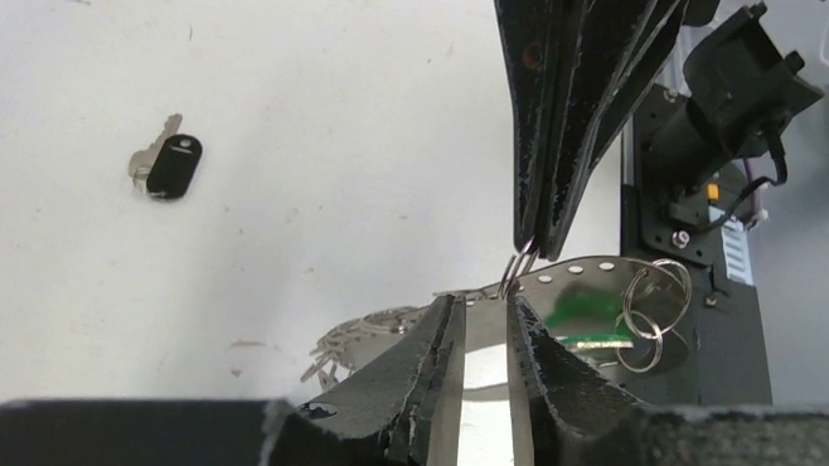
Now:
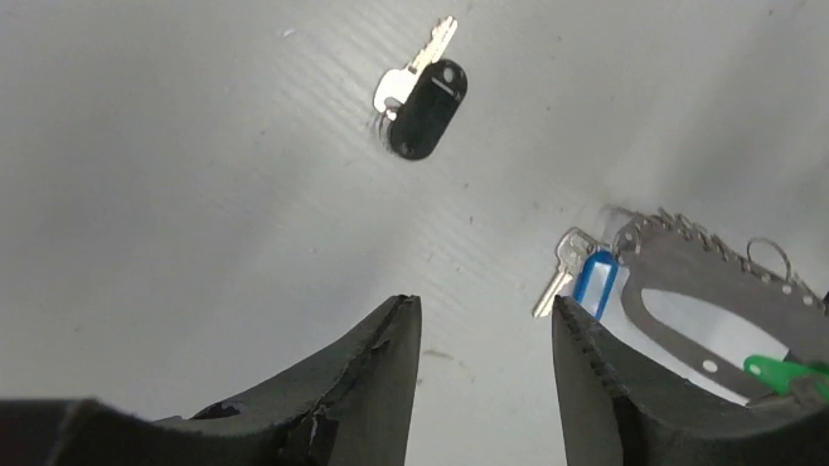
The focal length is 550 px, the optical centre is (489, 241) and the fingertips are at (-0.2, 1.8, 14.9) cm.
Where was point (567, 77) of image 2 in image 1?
[284, 126]
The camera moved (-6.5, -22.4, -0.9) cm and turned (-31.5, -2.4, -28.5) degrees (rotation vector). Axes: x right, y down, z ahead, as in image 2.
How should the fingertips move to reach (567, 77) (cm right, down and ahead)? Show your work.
Same point in image 1: (284, 126)
Lens distortion: small
Without the rotation = (284, 126) rotated by (31.5, 2.4, 28.5) degrees = (437, -389)
Parallax in y = -389 − 77 = -466 px
Pixels from centre = -389 − 241 = -630 px
Depth = (focal length × move down − pixels from centre × move ahead) / parallax = (550 × (-22.4) − (-630) × (-0.9)) / (-466) = (-12320 − 567) / (-466) = -12887 / (-466) = 27.7 cm
Right of the camera = (x − centre x) × depth / focal length = (567 − 489) × 27.7 / 550 = 3.9 cm
Down from the camera = (y − centre y) × depth / focal length = (77 − 241) × 27.7 / 550 = -8.3 cm
Offset = (right, down, depth) − fingertips = (3.9, -8.3, 27.7) − (-0.2, 1.8, 14.9) = (4.1, -10.1, 12.8) cm
Is that point where the fingertips would close? no
